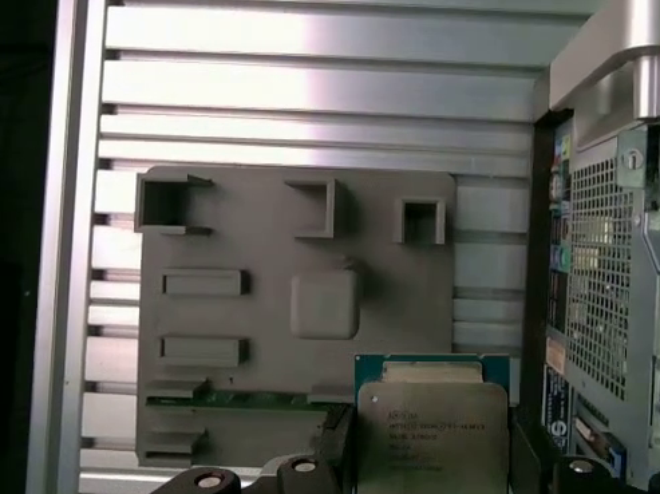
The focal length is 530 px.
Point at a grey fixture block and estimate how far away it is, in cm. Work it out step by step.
Position in the image: (296, 293)
Edges: (291, 305), (358, 305)
Size in the image = 358 - 291 = 67 px
Real size ~ 2.9 cm
Distance = focal length * real size / size in the image = 530 * 2.9 / 67 = 22.9 cm
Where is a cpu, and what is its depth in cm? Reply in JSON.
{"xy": [431, 439], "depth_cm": 14.9}
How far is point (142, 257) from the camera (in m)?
0.37
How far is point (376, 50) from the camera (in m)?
0.38
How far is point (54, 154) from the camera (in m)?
0.38
